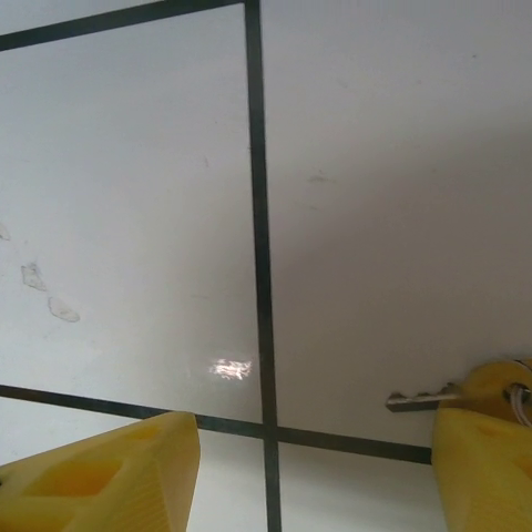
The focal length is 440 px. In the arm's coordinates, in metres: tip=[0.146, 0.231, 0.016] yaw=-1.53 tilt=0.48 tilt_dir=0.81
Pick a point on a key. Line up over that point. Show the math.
Key: at (472, 390)
Where the gripper would land: (326, 416)
Gap right in the picture ~ 0.031 m
Gap up in the picture ~ 0.010 m
Picture right, in the arm's axes = (cos(yaw), sin(yaw)) = (cos(-1.53), sin(-1.53)) = (0.041, -0.999)
Picture up, in the arm's axes = (-sin(yaw), cos(yaw)) = (0.999, 0.041)
Move = gap right * picture right + gap up * picture up = 0.031 * (0.041, -0.999) + 0.010 * (0.999, 0.041) = (0.011, -0.031) m
Goal = tip + move = (0.146, 0.231) + (0.011, -0.031) = (0.157, 0.200) m
Distance to move = sqrt(0.011**2 + (-0.031)**2) = 0.033 m
Lined up to begin with (within 0.02 m)? 0.033 >= 0.02, so no
